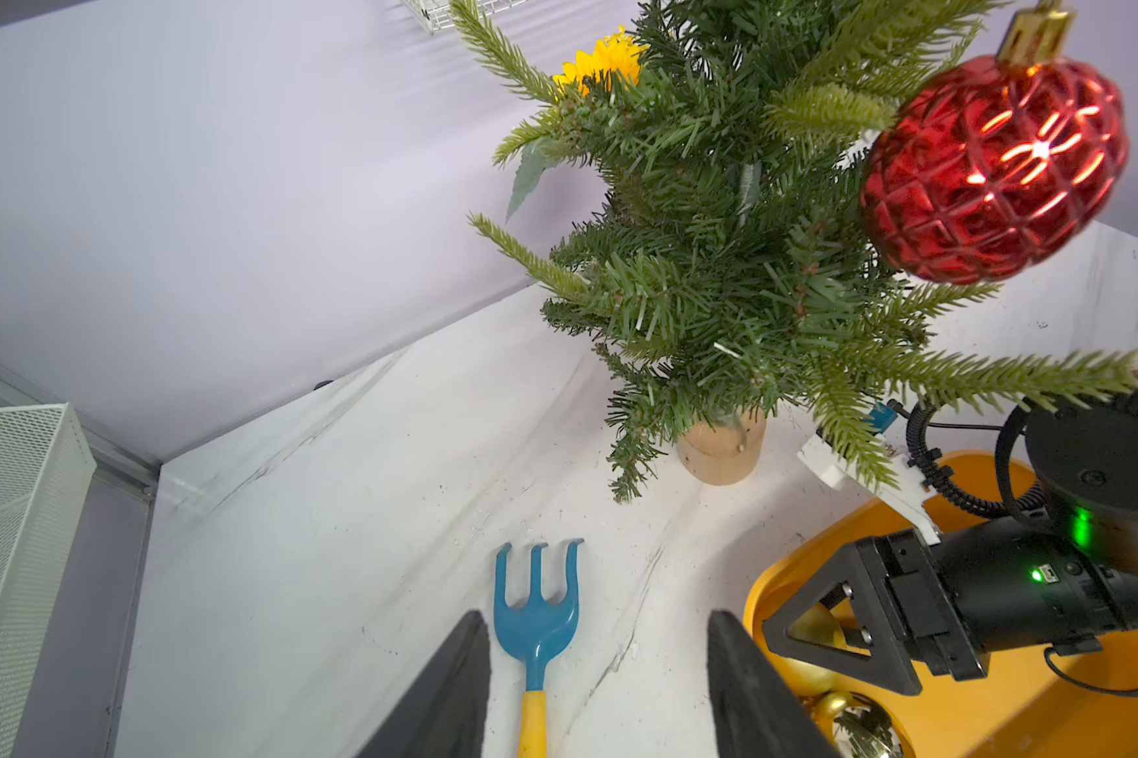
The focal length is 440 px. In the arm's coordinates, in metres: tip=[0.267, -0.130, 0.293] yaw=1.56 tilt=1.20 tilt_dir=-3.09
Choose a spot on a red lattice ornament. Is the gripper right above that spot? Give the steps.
Red lattice ornament: at (999, 161)
Going straight down, the gripper lands at: (669, 748)
Offset right in the picture ≈ 0.109 m
Offset up in the picture ≈ 0.090 m
Picture right, in the arm's axes = (cos(yaw), sin(yaw)) = (cos(1.56), sin(1.56)) = (0.011, 1.000)
Picture up, in the arm's axes = (-sin(yaw), cos(yaw)) = (-1.000, 0.011)
Move = offset right × picture right + offset up × picture up = 0.109 × (0.011, 1.000) + 0.090 × (-1.000, 0.011) = (-0.089, 0.110) m
New position = tip + move = (0.267, -0.130) + (-0.089, 0.110) = (0.178, -0.020) m
Length of the move = √((-0.089)² + 0.110²) = 0.141 m
Lined up (within 0.02 m)? 0.141 ≥ 0.02, so no
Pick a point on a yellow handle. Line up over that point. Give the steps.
Yellow handle: at (533, 746)
Going straight down, the gripper lands at: (669, 748)
Offset right in the picture ≈ -0.090 m
Offset up in the picture ≈ 0.001 m
Picture right, in the arm's axes = (cos(yaw), sin(yaw)) = (cos(1.56), sin(1.56)) = (0.011, 1.000)
Picture up, in the arm's axes = (-sin(yaw), cos(yaw)) = (-1.000, 0.011)
Move = offset right × picture right + offset up × picture up = -0.090 × (0.011, 1.000) + 0.001 × (-1.000, 0.011) = (-0.002, -0.090) m
New position = tip + move = (0.267, -0.130) + (-0.002, -0.090) = (0.265, -0.220) m
Length of the move = √((-0.002)² + (-0.090)²) = 0.090 m
Lined up to begin with (within 0.02 m)? 0.090 ≥ 0.02, so no
